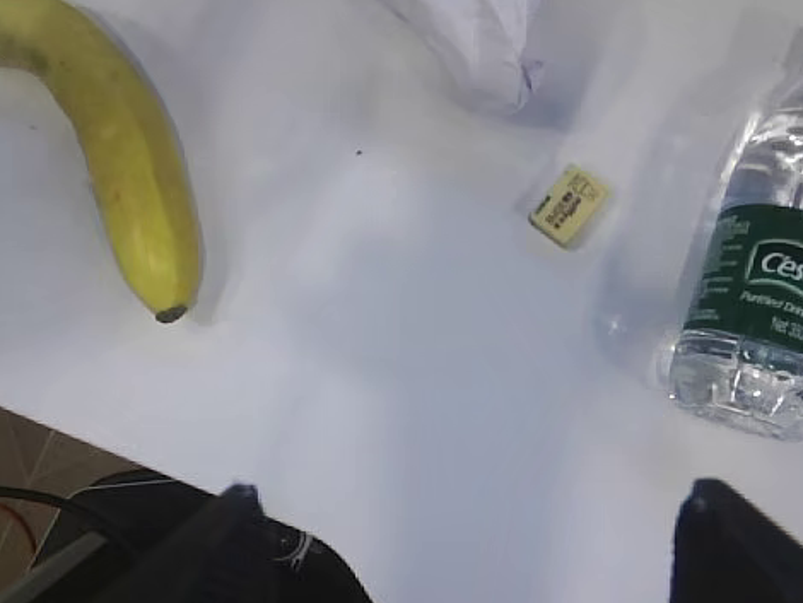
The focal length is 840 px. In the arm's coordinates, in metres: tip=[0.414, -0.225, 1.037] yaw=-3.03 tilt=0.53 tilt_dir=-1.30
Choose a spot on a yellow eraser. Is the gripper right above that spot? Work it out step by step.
Yellow eraser: pixel (576, 199)
Where the gripper would land: (507, 441)
Offset right in the picture ≈ 0.032 m
Offset up in the picture ≈ 0.107 m
Picture right, in the arm's axes = (cos(yaw), sin(yaw)) = (cos(-3.03), sin(-3.03)) = (-0.994, -0.111)
Picture up, in the arm's axes = (-sin(yaw), cos(yaw)) = (0.111, -0.994)
Move = offset right * picture right + offset up * picture up = 0.032 * (-0.994, -0.111) + 0.107 * (0.111, -0.994) = (-0.020, -0.110) m
Target = tip + move = (0.414, -0.225) + (-0.020, -0.110) = (0.394, -0.335) m
Length of the move = sqrt((-0.020)^2 + (-0.110)^2) = 0.112 m
Lined up (within 0.02 m)? 0.112 >= 0.02, so no
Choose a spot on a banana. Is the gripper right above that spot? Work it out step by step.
Banana: pixel (33, 33)
Where the gripper would land: (507, 441)
Offset right in the picture ≈ -0.211 m
Offset up in the picture ≈ 0.184 m
Picture right, in the arm's axes = (cos(yaw), sin(yaw)) = (cos(-3.03), sin(-3.03)) = (-0.994, -0.111)
Picture up, in the arm's axes = (-sin(yaw), cos(yaw)) = (0.111, -0.994)
Move = offset right * picture right + offset up * picture up = -0.211 * (-0.994, -0.111) + 0.184 * (0.111, -0.994) = (0.230, -0.159) m
Target = tip + move = (0.414, -0.225) + (0.230, -0.159) = (0.644, -0.384) m
Length of the move = sqrt(0.230^2 + (-0.159)^2) = 0.280 m
Lined up (within 0.02 m)? 0.280 >= 0.02, so no
